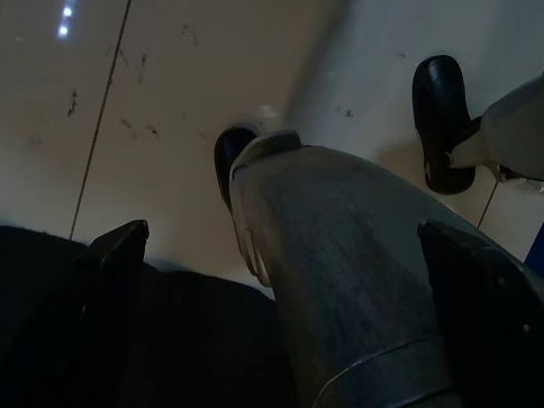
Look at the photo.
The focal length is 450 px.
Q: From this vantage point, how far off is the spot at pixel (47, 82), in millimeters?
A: about 549 millimeters
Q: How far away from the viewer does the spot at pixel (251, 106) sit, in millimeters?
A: about 595 millimeters
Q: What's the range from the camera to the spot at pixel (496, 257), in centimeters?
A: about 9.1 centimeters
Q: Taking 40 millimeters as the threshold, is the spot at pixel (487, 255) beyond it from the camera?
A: yes
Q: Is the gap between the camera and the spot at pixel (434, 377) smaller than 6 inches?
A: yes
